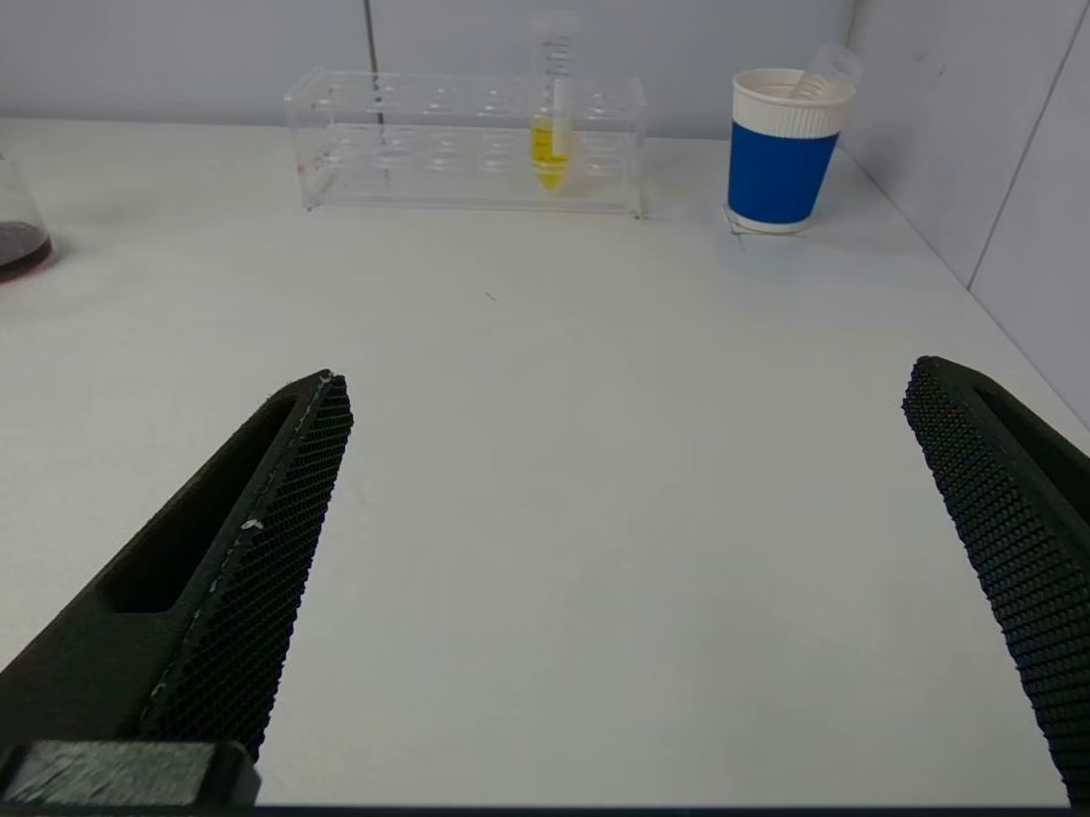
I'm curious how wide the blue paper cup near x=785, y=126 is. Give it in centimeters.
I'd estimate 6.3 cm.

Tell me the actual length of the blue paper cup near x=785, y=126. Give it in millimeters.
Around 110 mm, longest side.

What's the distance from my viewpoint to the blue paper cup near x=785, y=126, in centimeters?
It's roughly 45.3 cm from the lens.

